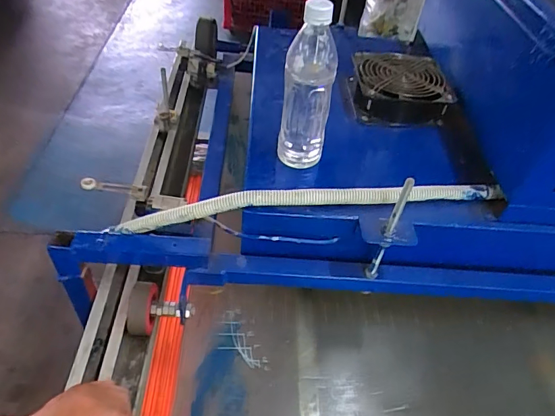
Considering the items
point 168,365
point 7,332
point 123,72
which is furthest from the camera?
point 123,72

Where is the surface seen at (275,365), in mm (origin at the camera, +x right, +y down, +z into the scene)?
(-2, 215, 568)

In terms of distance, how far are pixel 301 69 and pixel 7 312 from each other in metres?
1.436

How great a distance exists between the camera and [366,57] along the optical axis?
0.752 metres

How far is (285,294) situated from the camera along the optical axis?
638 mm

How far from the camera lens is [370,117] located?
0.695m

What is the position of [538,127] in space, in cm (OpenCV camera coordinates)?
(30.7, -9.4, 50.3)

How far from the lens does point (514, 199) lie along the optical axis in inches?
20.94

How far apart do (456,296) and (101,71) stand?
93.98 inches

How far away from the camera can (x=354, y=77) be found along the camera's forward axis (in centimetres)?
75.8

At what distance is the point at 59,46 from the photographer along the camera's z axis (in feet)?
8.182

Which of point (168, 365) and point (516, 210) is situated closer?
point (516, 210)

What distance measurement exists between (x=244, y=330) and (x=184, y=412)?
5.29 inches

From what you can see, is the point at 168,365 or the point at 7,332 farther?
the point at 7,332

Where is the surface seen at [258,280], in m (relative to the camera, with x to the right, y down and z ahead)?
(-0.026, 0.101, 0.584)

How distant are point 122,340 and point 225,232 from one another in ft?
0.639

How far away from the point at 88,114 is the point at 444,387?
7.250 ft

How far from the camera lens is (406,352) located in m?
0.589

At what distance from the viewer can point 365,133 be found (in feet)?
2.295

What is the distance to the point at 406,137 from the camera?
69.8 centimetres

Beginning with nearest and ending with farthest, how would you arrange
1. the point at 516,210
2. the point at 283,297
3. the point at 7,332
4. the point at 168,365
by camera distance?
the point at 516,210, the point at 283,297, the point at 168,365, the point at 7,332

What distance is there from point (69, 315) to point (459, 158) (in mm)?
1363

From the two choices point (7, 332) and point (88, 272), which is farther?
point (7, 332)
